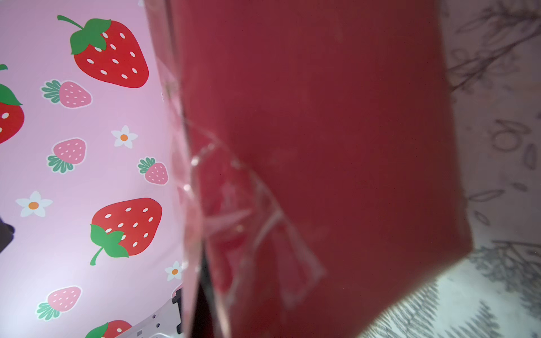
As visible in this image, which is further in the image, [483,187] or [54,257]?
[54,257]

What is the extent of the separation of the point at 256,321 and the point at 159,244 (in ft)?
2.253

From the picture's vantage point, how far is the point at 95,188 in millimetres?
540

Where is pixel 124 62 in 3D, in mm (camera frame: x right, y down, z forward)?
(-425, -282, 560)

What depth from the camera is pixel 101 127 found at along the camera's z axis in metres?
0.542

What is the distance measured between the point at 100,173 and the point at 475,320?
0.735 m

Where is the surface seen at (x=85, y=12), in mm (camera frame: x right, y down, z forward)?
(-500, -391, 518)

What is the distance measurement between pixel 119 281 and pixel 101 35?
2.219ft

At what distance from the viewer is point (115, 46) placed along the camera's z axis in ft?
1.803

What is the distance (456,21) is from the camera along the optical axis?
0.201ft

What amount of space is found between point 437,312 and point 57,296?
820 millimetres

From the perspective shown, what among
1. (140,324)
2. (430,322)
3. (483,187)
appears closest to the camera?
(483,187)

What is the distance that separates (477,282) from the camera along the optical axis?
0.074 meters

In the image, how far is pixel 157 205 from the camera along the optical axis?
2.003 ft

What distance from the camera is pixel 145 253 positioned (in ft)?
1.966

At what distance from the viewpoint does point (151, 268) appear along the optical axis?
608 millimetres

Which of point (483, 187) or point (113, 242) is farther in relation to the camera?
point (113, 242)

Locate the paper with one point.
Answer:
(337, 146)
